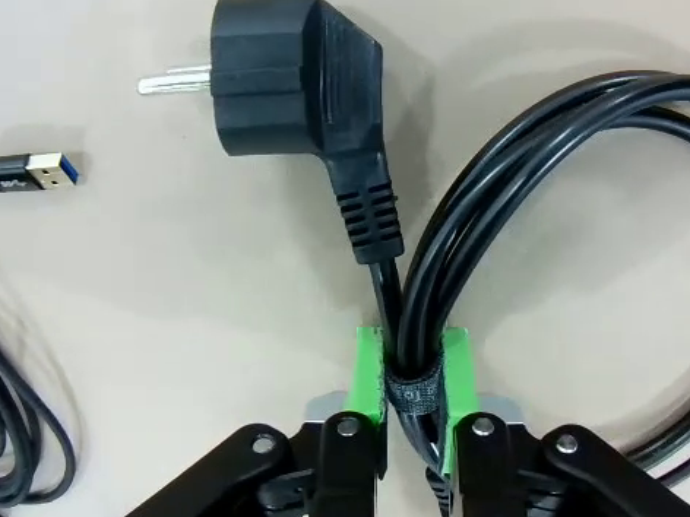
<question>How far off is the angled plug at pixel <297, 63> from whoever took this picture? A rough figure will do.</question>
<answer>10 centimetres.</answer>
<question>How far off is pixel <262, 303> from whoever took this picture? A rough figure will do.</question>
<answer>15 centimetres.</answer>
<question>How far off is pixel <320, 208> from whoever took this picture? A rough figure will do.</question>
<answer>14 centimetres.</answer>
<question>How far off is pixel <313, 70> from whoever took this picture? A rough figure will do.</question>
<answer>10 centimetres.</answer>
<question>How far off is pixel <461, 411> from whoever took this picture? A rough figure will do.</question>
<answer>11 centimetres.</answer>
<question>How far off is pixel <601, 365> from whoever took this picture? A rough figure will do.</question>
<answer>16 centimetres.</answer>
